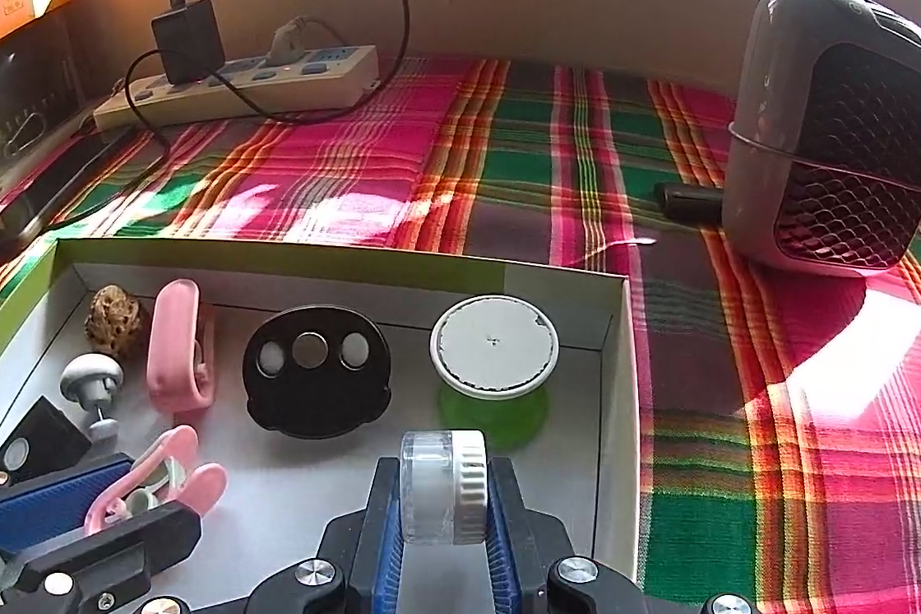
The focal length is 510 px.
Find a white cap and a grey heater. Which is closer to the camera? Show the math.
White cap: at (444, 487), depth: about 10.3 cm
Grey heater: at (841, 125), depth: about 13.2 cm
Comparison: 10.3 < 13.2
Answer: white cap
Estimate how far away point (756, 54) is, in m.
0.145
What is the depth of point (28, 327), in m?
0.172
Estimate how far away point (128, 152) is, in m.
0.323
